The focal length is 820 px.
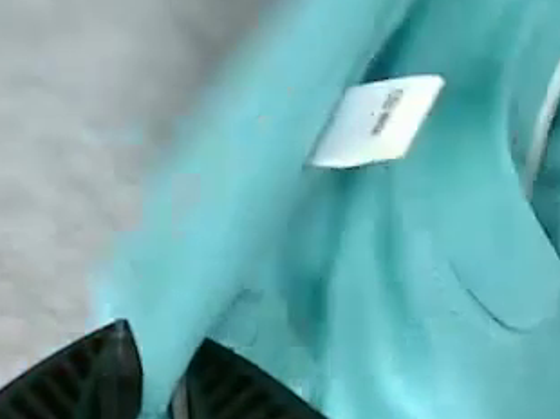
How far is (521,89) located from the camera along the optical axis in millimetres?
196

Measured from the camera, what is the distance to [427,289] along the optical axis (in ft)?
0.672

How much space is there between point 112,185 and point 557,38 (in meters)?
0.116

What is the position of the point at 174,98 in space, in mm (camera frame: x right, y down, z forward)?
(-28, -29, 213)

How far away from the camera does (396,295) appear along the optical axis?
20.7cm

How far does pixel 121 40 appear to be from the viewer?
8.12 inches

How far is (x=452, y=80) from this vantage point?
195 millimetres

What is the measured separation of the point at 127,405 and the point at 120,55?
0.370 feet

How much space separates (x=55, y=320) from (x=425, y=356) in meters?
0.105

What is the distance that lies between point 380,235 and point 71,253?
0.087 m

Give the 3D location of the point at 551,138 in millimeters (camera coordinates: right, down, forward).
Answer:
(64, -17, 205)

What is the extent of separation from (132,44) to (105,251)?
0.060m

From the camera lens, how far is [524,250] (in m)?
0.199

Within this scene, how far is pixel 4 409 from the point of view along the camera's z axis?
103mm

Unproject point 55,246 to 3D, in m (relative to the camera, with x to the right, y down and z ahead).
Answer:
(-0.064, 0.011, 0.228)

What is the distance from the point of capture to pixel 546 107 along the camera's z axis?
0.198m

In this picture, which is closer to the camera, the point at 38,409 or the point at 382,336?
the point at 38,409

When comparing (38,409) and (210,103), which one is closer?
(38,409)

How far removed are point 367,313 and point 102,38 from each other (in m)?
0.096

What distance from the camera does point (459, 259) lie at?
202 millimetres
